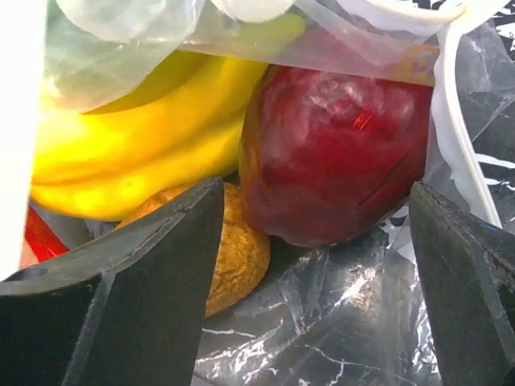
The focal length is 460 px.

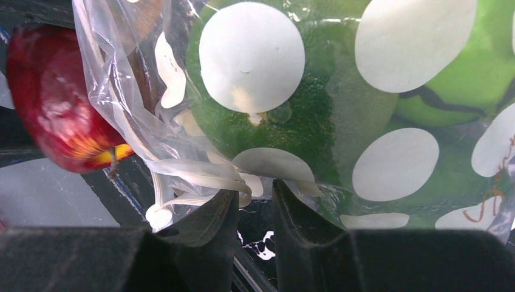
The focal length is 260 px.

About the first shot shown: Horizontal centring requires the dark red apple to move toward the left.
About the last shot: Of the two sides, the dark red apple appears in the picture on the left.
